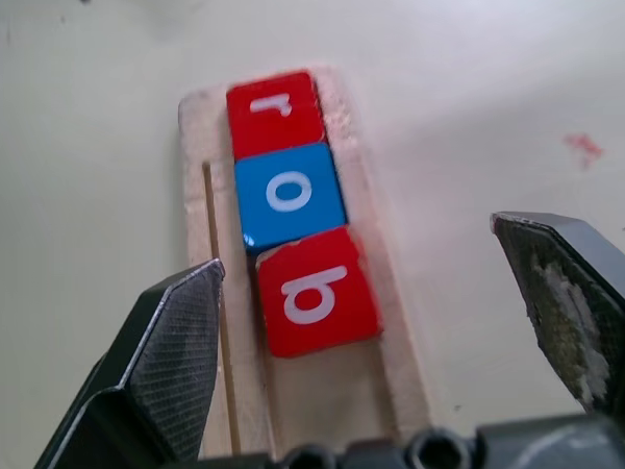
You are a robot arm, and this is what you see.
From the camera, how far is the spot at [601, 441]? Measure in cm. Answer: From where the picture was taken, the spot at [601, 441] is about 4.5 cm away.
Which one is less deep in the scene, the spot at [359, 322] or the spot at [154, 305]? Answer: Measured from the camera, the closer of the spot at [359, 322] and the spot at [154, 305] is the spot at [154, 305].
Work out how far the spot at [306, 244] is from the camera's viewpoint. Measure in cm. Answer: The spot at [306, 244] sits 11.9 cm from the camera.
